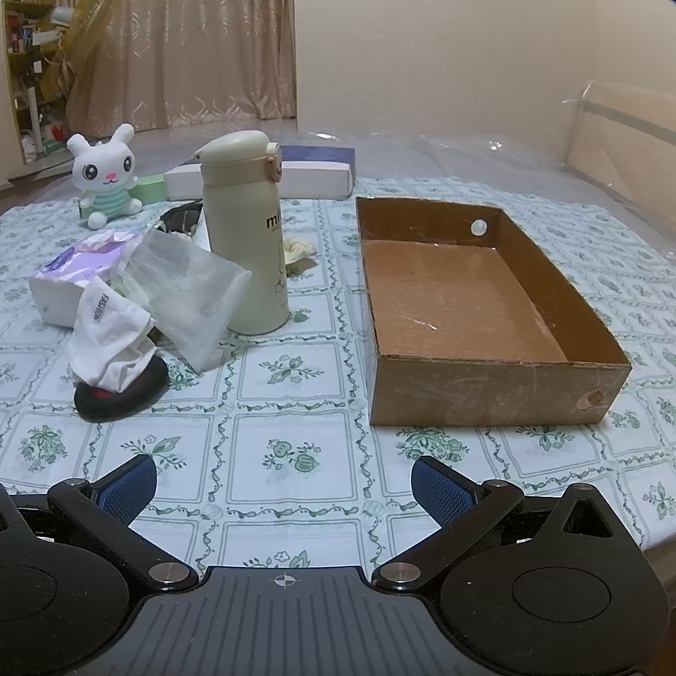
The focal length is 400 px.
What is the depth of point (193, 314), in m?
0.336
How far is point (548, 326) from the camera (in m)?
0.356
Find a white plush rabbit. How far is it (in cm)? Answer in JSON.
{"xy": [101, 172], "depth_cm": 58.6}
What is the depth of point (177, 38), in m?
1.564
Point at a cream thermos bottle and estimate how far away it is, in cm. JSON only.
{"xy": [239, 165], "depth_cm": 28.1}
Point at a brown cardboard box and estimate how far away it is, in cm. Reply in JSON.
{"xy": [476, 331], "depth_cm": 35.8}
